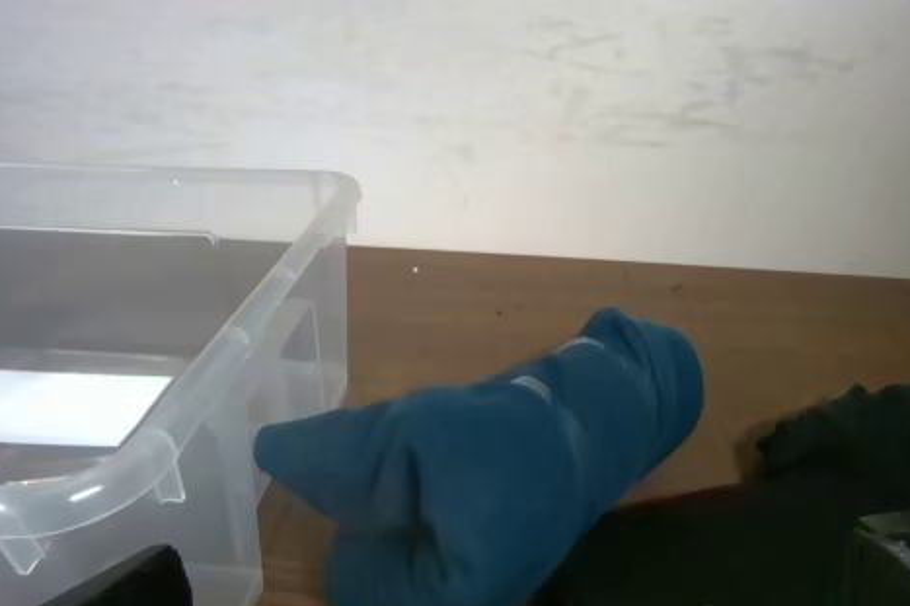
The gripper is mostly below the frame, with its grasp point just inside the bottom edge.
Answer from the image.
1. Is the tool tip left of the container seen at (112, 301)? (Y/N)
N
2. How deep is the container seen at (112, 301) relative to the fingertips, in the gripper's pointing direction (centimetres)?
32.9
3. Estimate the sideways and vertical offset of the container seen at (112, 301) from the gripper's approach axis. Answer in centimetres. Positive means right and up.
-25.9, -7.7
